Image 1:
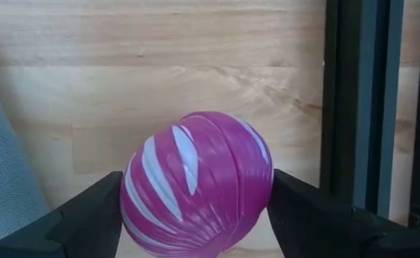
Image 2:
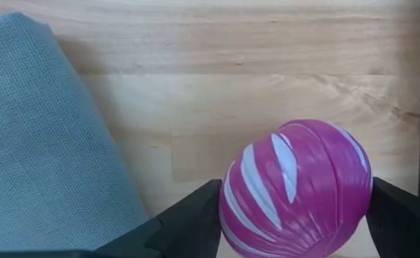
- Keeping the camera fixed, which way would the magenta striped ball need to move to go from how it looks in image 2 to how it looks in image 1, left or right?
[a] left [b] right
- a
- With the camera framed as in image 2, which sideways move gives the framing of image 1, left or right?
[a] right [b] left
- a
